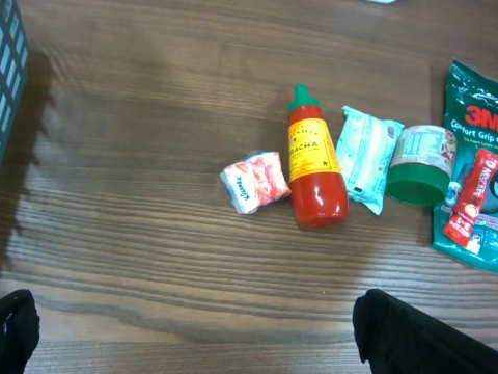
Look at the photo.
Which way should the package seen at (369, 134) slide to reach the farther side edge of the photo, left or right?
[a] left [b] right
a

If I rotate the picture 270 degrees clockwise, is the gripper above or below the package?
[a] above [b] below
b

